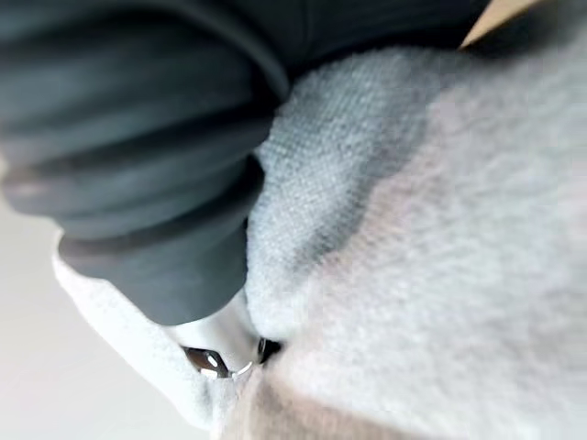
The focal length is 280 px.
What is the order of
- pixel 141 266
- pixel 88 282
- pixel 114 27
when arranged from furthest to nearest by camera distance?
pixel 88 282
pixel 141 266
pixel 114 27

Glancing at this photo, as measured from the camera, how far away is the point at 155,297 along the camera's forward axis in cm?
7.1

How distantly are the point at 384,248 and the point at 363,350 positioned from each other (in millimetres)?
24

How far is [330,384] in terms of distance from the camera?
70 mm

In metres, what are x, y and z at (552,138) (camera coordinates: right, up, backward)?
(0.044, 0.015, -0.045)

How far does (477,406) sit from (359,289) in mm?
29

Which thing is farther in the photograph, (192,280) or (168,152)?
(192,280)

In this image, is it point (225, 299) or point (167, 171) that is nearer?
point (167, 171)

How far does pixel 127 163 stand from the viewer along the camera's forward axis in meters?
0.047

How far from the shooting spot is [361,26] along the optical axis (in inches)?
2.23

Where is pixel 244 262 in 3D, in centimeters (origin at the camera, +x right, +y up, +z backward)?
(-1.2, -0.9, -7.9)

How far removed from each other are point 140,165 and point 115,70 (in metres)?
0.014

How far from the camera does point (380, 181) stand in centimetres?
6.6

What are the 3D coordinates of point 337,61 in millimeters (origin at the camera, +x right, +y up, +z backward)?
(12, 38, -62)

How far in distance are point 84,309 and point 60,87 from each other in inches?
3.15

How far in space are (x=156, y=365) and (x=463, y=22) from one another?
0.137 metres

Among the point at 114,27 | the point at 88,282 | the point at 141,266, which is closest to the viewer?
the point at 114,27

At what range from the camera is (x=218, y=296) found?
0.077m

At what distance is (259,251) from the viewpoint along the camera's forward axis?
7.8 cm

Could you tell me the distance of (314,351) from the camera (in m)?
0.073

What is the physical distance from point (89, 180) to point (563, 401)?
82mm

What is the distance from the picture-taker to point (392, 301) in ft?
0.197
